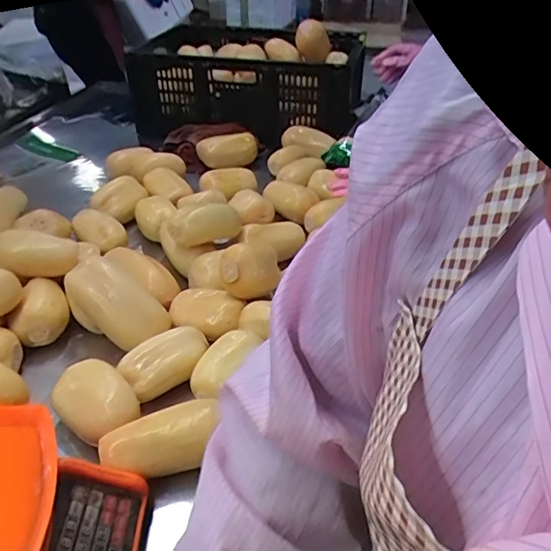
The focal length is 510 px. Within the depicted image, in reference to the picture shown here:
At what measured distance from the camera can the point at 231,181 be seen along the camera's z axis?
3.375ft

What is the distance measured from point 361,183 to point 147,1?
2.10m

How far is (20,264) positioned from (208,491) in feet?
1.71

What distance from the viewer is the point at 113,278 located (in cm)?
73.3

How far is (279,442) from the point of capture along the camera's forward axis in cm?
36.2

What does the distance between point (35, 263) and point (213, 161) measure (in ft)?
1.66

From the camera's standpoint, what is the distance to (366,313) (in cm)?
31.1

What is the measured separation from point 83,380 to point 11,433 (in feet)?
0.41

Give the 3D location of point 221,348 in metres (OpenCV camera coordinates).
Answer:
(-0.071, 0.096, 0.677)

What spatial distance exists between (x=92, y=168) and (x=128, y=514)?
2.935 feet

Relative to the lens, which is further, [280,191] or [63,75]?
[63,75]

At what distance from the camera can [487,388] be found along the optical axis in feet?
0.66

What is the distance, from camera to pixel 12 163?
4.009 ft

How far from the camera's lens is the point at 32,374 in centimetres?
73.6

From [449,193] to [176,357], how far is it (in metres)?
0.50

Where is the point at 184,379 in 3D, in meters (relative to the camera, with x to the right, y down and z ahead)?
(-0.120, 0.138, 0.683)

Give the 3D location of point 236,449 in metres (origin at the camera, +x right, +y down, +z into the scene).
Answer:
(-0.031, 0.138, 0.409)

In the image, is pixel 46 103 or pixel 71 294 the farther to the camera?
pixel 46 103

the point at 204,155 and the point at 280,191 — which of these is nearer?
the point at 280,191

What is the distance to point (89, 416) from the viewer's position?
1.995 feet

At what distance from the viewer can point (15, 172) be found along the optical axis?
117.9 centimetres

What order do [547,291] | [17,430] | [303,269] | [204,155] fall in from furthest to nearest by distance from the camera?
[204,155], [17,430], [303,269], [547,291]

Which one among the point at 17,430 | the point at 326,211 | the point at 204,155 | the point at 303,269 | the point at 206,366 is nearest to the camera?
the point at 303,269
